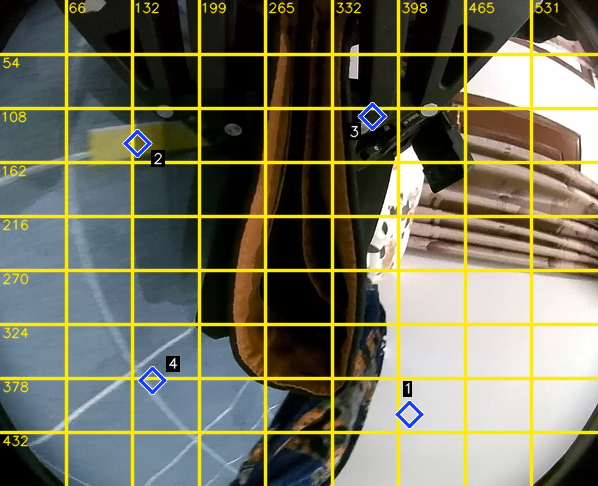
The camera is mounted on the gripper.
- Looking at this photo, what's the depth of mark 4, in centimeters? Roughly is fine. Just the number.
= 11
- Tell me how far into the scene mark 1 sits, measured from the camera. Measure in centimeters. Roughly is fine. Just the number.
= 42
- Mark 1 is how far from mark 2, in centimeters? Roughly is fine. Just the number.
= 73
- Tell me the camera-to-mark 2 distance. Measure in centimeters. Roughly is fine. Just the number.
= 9
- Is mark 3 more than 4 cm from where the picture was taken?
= yes
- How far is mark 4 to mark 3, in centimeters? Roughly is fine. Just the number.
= 19
